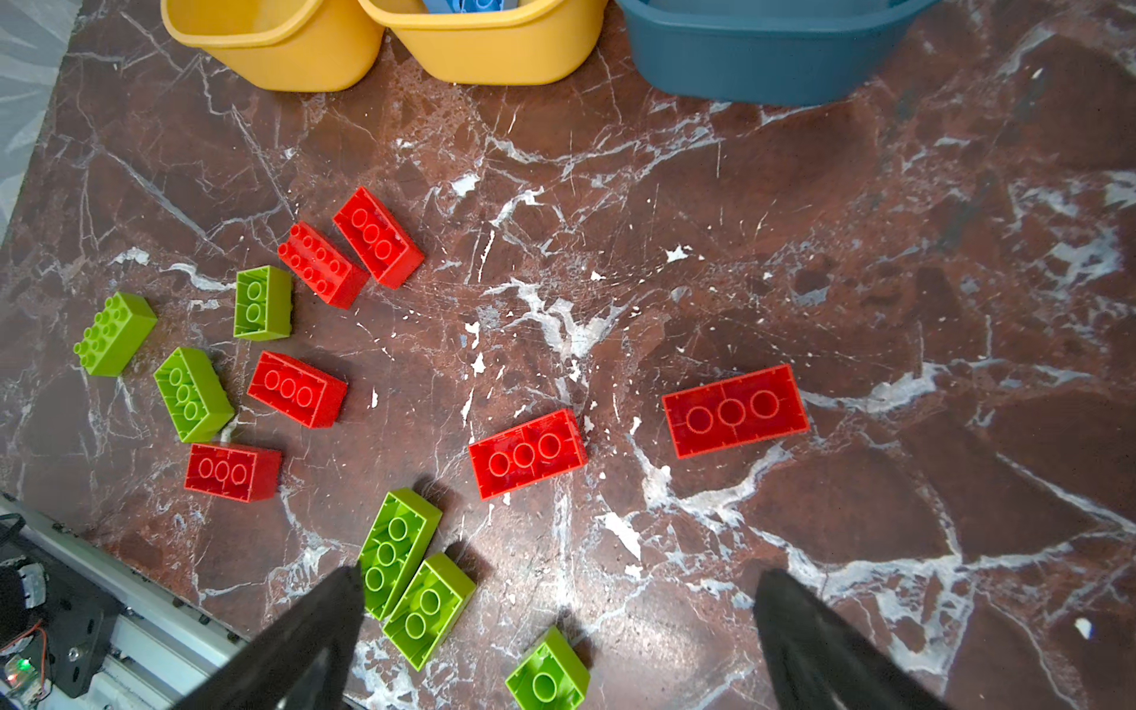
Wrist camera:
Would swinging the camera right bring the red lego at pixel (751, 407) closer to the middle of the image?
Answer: yes
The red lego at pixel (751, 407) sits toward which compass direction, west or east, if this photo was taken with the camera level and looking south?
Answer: west
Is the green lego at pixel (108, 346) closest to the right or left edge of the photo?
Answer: left
